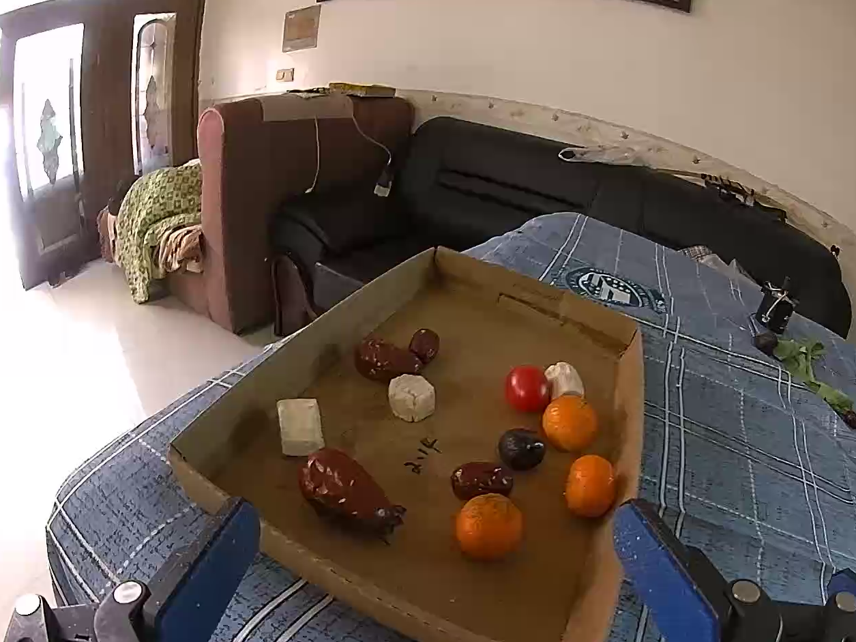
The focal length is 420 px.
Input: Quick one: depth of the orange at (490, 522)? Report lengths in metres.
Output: 0.176
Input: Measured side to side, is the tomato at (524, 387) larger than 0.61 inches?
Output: yes
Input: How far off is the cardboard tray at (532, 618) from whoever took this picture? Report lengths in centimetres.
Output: 16.5
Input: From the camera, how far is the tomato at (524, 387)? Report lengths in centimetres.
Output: 26.2
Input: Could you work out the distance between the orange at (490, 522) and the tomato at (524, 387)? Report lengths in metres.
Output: 0.108
